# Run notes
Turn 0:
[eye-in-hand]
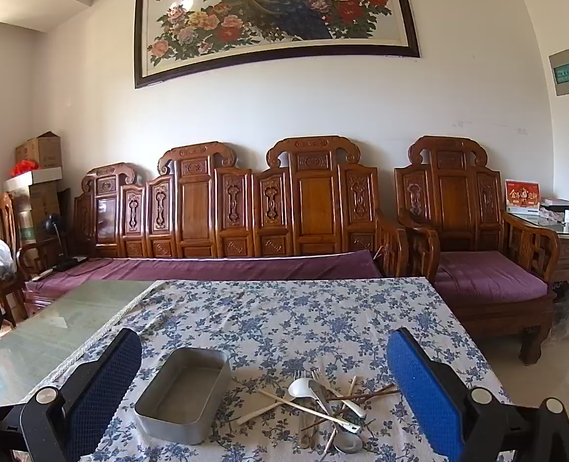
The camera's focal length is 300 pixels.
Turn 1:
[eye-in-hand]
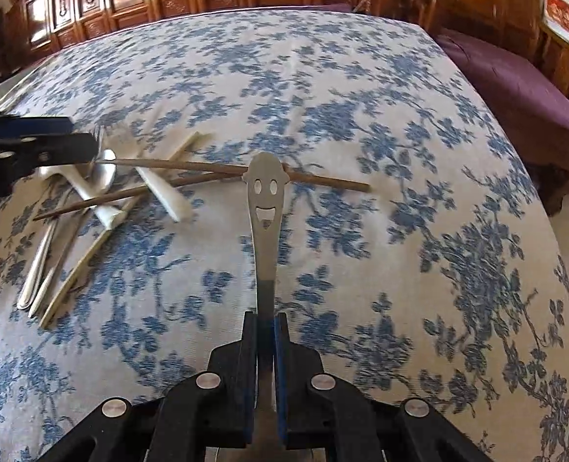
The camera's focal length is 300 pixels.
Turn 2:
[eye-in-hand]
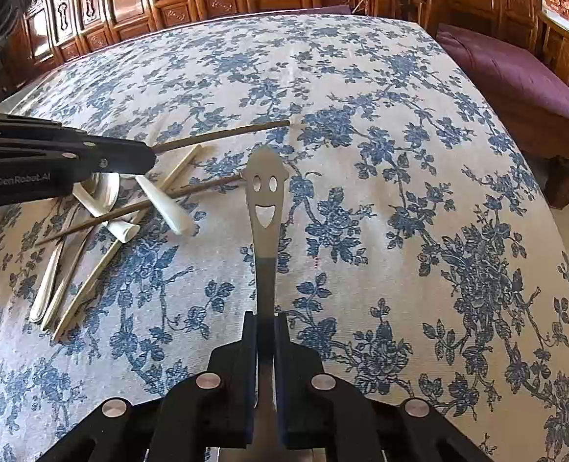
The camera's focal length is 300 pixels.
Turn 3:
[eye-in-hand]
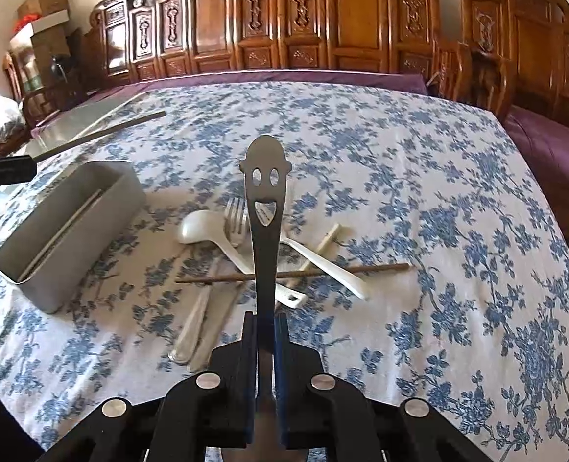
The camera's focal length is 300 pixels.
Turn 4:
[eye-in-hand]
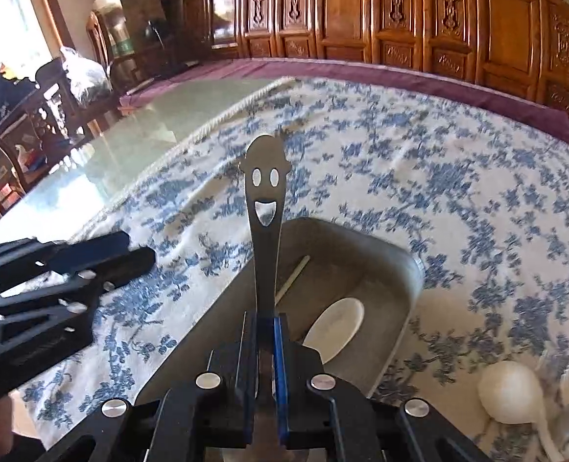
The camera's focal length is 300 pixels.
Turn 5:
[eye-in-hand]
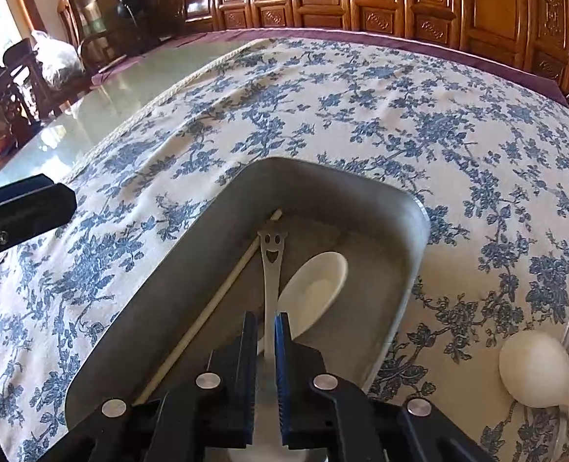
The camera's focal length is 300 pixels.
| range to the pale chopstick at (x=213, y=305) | 0.19 m |
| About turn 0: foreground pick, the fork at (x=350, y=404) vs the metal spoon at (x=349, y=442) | The metal spoon |
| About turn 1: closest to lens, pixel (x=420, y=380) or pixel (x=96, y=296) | Pixel (x=420, y=380) |
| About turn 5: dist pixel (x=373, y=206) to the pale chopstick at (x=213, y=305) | 0.12 m |
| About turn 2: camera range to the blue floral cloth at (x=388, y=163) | 0.22 m |
